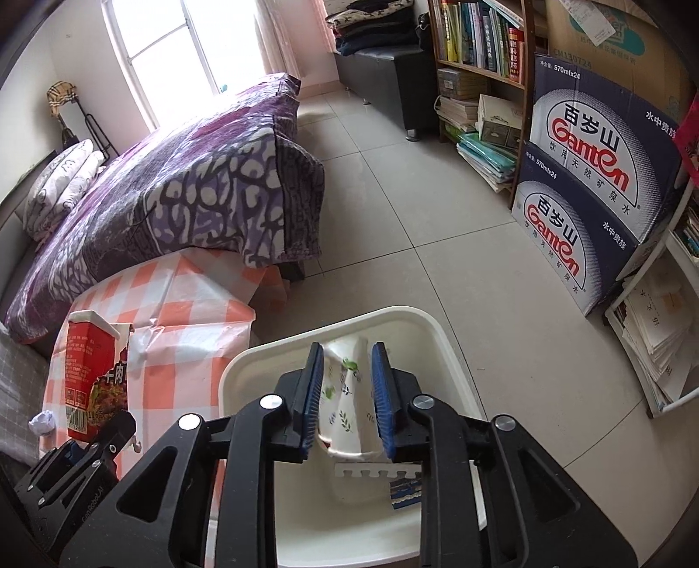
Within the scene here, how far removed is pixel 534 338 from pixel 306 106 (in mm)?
2025

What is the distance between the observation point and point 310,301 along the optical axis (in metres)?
0.607

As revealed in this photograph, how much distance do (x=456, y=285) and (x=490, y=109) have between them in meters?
0.507

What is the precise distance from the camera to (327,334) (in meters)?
0.255

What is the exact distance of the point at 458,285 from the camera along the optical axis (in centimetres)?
56.1

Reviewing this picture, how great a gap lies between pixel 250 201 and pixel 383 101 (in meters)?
0.997

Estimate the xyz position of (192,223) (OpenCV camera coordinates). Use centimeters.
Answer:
(-28.2, -11.0, 41.6)

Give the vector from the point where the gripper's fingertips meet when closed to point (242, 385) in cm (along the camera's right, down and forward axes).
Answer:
(-11.5, 7.0, 12.7)

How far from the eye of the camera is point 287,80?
98.9 cm

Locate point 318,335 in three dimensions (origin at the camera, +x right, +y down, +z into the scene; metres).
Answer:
(-0.030, 0.048, 0.254)

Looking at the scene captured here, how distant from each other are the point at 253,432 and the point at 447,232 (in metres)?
0.682

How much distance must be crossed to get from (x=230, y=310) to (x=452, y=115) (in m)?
0.920

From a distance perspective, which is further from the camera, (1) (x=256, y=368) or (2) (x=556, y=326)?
(2) (x=556, y=326)

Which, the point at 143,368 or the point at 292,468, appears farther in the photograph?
the point at 292,468

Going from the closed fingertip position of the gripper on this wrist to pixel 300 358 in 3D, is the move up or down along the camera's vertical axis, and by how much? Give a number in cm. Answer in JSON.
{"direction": "down", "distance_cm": 3.9}

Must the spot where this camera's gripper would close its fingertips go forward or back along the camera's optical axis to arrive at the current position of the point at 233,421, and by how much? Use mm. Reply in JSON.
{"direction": "back", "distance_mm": 58}

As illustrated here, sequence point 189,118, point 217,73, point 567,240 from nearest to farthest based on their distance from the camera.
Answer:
point 567,240
point 189,118
point 217,73

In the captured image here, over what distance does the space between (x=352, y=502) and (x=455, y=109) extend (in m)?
1.100

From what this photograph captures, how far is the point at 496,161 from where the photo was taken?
0.591 m

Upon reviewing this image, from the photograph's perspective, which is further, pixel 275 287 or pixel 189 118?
pixel 189 118

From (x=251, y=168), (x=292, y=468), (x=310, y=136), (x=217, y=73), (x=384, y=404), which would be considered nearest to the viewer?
(x=384, y=404)

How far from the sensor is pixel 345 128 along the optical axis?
3.992ft

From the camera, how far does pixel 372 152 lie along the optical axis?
98.9 cm

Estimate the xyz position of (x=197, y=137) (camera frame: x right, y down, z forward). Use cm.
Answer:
(-37.8, -36.6, 51.6)

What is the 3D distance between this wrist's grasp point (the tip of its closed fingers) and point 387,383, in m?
0.042

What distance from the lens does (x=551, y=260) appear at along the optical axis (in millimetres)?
525

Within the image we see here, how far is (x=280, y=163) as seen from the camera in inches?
16.71
